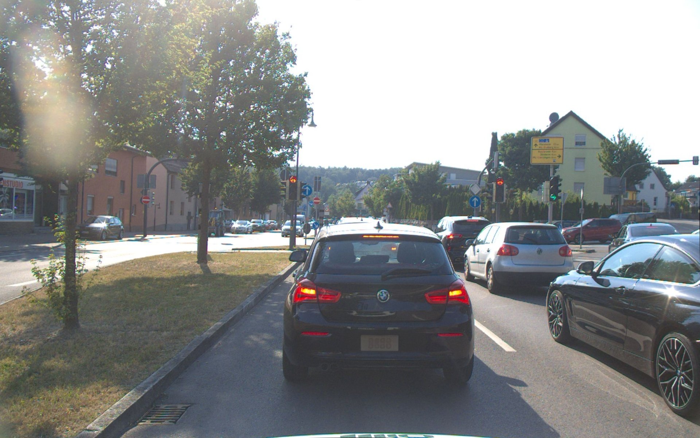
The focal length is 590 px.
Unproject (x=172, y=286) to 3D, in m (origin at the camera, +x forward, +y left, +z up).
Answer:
(12.13, 3.78, -1.39)

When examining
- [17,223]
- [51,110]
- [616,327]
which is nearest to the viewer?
[51,110]

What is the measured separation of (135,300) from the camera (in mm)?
9744

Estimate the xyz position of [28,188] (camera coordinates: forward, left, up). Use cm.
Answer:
(3631, 2021, 155)

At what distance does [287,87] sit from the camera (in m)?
17.5

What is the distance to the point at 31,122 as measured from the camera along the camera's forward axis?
21.4 ft

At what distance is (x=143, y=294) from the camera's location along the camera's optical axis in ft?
35.1

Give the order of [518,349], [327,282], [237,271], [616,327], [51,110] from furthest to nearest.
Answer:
[237,271] > [616,327] > [518,349] > [51,110] > [327,282]

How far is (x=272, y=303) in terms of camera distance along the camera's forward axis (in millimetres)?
10586

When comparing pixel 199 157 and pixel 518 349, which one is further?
pixel 199 157

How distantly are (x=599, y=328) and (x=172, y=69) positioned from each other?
6116mm

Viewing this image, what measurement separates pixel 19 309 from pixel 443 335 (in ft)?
22.7

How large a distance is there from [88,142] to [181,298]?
3415 mm

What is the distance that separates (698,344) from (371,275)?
2610 millimetres

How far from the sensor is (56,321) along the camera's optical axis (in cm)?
760

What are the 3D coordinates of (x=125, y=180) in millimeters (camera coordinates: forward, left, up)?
(51227, 20008, 2862)

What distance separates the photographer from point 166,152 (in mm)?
15618

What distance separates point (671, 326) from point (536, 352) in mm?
1992

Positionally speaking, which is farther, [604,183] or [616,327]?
[604,183]

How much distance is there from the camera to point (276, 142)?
16.2 metres

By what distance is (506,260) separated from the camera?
39.7 ft

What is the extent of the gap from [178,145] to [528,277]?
930cm

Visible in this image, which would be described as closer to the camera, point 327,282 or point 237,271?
point 327,282
